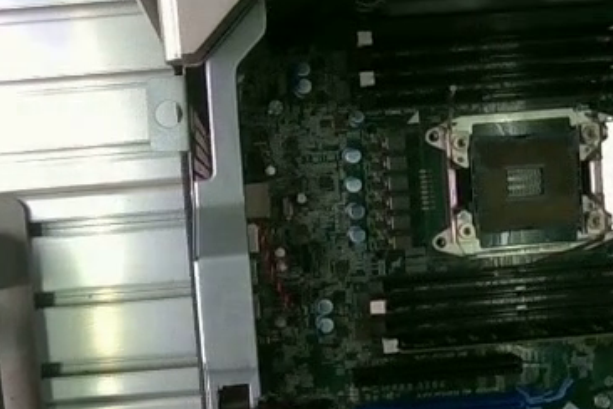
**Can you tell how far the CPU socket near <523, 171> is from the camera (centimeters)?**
approx. 34.8 centimeters

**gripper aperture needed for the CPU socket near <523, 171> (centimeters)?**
approx. 8.0 centimeters

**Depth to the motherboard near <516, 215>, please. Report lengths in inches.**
approx. 13.7 inches

